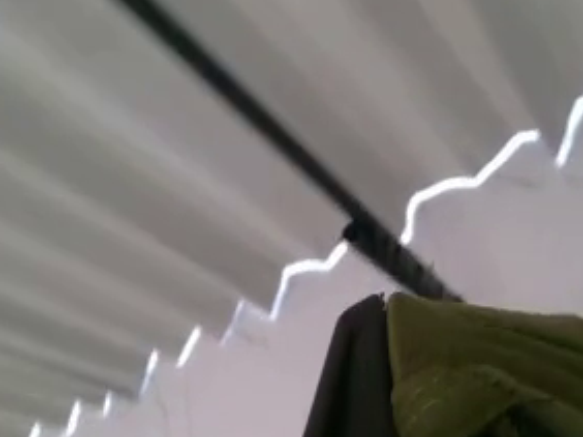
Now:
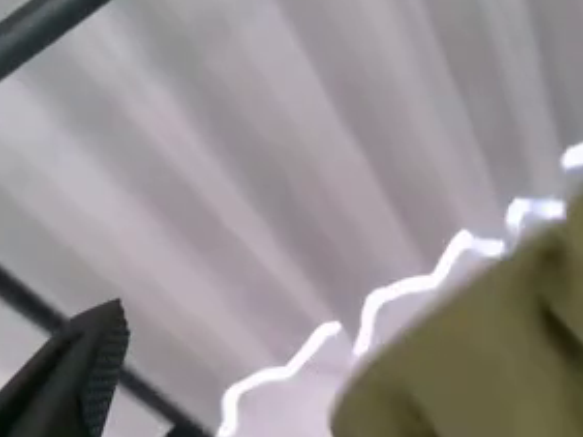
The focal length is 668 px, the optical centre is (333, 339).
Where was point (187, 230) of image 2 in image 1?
[381, 14]
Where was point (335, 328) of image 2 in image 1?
[533, 136]
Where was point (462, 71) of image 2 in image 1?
out of view
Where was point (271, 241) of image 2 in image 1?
[474, 29]
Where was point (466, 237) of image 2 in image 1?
out of view
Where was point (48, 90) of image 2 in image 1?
out of view
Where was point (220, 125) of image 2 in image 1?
out of view
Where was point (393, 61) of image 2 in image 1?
out of view
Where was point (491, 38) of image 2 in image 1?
out of view
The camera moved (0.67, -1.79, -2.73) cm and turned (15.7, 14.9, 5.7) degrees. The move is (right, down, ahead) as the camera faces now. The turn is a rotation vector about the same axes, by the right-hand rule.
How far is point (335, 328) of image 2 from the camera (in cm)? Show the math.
Match in image 1: (533, 136)
Lens distortion: small
Corrected for the turn = (533, 136) rotated by (-15.7, -14.9, -5.7) degrees = (338, 321)
Shift in y = 321 − 328 = -7 px, too small to triangulate
Estimated depth ≈ 157.0 cm
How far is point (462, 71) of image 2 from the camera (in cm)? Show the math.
Match in image 1: out of view, so can't triangulate
Estimated depth ≈ 125.4 cm
